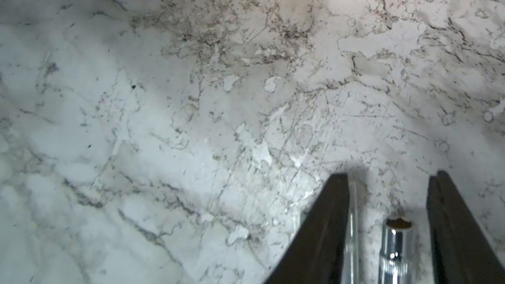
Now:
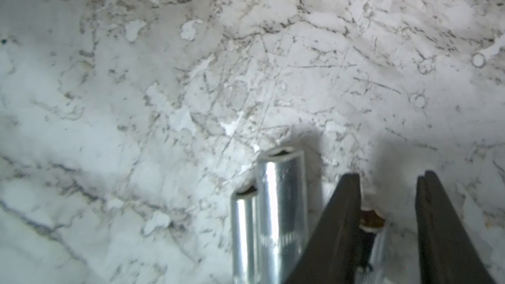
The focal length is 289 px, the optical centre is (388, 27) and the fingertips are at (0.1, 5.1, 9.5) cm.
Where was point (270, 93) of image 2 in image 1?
[329, 135]
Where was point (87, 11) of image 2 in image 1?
[196, 67]
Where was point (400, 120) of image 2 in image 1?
[427, 161]
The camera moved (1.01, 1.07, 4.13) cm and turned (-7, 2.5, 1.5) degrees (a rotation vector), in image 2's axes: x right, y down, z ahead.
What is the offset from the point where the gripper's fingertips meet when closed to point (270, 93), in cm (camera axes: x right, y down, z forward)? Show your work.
In image 1: (329, 135)
Lens distortion: small
With the camera's turn undone = (329, 135) rotated by (7, -2.5, -1.5) degrees = (321, 99)
Shift in x = 321 - 270 = 51 px
Pixels from centre = 321 - 388 = -67 px
Depth = (focal length * move right - pixels from centre * move ahead) / shift = (289 * 1.01 - (-67) * 4.13) / 51 = (291.89 - (-276.71)) / 51 = 568.6 / 51 = 11.1 cm
Right of the camera ~ -4.6 cm
Down from the camera ~ 2.4 cm
From the fingertips = (right, down, depth) - fingertips = (-4.6, 2.4, 11.1) - (0.1, 5.1, 9.5) = (-4.7, -2.7, 1.6) cm
Between the fingers? no
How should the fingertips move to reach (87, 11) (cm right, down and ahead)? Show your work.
In image 1: (196, 67)
Lens distortion: small
With the camera's turn undone = (196, 67) rotated by (7, -2.5, -1.5) degrees = (180, 37)
Shift in x = 180 - 87 = 93 px
Pixels from centre = 180 - 388 = -208 px
Depth = (focal length * move right - pixels from centre * move ahead) / shift = (289 * 1.01 - (-208) * 4.13) / 93 = (291.89 - (-859.04)) / 93 = 1150.93 / 93 = 12.4 cm
Right of the camera = (x - centre x) * depth / focal length = (87 - 388) * 12.4 / 289 = -12.9 cm
Down from the camera = (y - centre y) * depth / focal length = (11 - 27) * 12.4 / 289 = -0.7 cm
From the fingertips = (right, down, depth) - fingertips = (-12.9, -0.7, 12.4) - (0.1, 5.1, 9.5) = (-13.0, -5.8, 2.9) cm
Between the fingers? no
